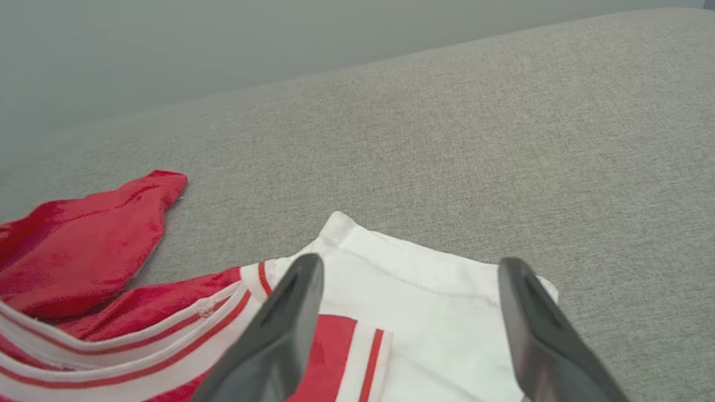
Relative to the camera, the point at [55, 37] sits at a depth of 65cm.
